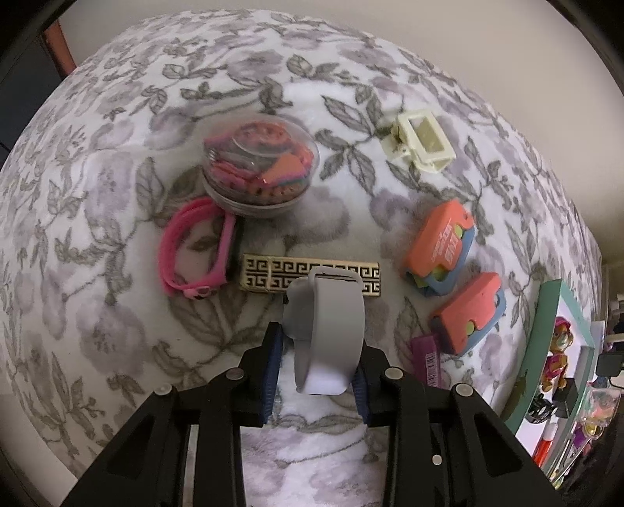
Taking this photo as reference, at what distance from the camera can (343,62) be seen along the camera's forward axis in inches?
7.54

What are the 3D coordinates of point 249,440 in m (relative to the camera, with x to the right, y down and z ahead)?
(-0.040, 0.111, 0.121)

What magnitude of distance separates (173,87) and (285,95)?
0.407 feet

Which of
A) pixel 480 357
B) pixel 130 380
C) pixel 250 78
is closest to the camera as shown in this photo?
pixel 130 380

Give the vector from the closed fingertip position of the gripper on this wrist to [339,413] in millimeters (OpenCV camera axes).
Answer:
(19, 58, 1)

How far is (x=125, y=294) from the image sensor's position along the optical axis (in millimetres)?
127

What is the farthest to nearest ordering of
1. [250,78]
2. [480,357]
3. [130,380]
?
[250,78] > [480,357] > [130,380]

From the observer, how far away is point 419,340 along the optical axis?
13.9cm

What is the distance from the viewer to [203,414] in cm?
5.7

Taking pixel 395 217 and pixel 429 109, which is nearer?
pixel 395 217

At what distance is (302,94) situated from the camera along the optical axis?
6.83 inches

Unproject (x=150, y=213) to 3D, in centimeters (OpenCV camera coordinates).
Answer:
(-11.3, -3.8, 13.9)

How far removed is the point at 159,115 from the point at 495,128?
1.290 feet

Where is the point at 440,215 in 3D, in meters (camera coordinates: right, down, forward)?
(0.089, -0.036, 0.145)

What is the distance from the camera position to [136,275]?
130 mm

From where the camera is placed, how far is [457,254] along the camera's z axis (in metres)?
0.141

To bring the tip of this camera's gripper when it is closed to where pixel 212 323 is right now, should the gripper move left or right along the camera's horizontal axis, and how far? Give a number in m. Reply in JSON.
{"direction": "left", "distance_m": 0.059}

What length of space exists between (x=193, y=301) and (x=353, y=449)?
0.474ft

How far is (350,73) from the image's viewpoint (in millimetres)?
189

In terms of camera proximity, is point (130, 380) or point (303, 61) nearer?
point (130, 380)

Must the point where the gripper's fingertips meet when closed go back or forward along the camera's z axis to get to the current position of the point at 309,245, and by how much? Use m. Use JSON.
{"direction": "forward", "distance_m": 0.019}

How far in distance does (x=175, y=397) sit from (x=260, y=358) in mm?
38

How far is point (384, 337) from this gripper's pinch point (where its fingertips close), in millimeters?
51

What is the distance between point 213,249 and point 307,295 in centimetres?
7.4

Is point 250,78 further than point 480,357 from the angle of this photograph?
Yes

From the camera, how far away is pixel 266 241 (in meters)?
0.146

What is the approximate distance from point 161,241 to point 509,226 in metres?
0.297
